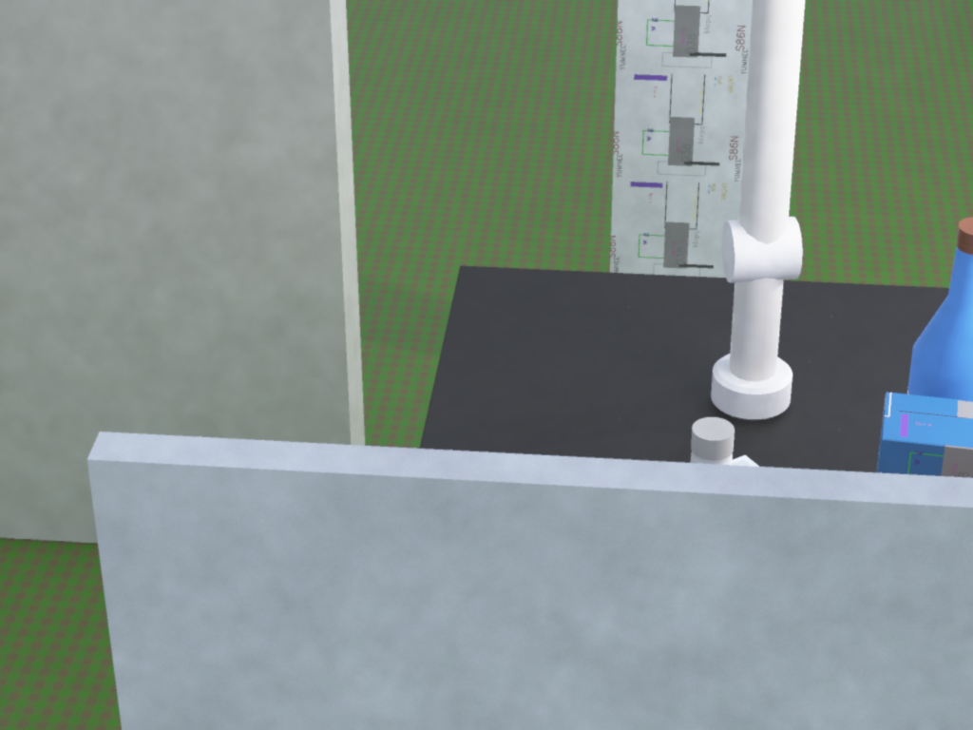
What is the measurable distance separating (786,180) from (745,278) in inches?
3.83

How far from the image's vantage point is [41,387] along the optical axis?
9.017 ft

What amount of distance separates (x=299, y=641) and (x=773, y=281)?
105.4 centimetres

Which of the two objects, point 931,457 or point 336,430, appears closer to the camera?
point 931,457

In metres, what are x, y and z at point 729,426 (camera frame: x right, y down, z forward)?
(0.173, 0.044, 1.526)

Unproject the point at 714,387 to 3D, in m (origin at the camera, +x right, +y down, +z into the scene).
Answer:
(0.208, 0.020, 1.955)

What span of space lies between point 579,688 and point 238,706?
0.15 m

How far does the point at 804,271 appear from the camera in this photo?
11.449 ft

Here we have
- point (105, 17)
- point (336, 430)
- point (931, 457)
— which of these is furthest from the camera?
point (336, 430)

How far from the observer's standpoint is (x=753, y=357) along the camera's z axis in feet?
6.31

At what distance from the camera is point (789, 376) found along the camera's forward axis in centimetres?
194.5

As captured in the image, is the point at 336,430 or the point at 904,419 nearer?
the point at 904,419

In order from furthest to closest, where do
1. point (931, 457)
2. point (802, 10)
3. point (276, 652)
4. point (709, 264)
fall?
point (709, 264) > point (802, 10) > point (931, 457) > point (276, 652)

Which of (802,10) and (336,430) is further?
(336,430)

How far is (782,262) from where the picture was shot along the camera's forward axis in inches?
73.39

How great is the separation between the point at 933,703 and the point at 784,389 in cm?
106.1

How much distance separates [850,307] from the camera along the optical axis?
2113mm

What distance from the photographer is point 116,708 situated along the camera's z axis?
2602mm

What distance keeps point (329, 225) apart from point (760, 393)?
808 mm

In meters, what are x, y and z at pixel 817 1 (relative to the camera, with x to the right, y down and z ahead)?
(0.686, -0.753, 4.431)

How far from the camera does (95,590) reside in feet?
9.17

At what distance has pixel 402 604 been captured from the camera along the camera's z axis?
884 mm

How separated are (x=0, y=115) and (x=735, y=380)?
1.05 meters
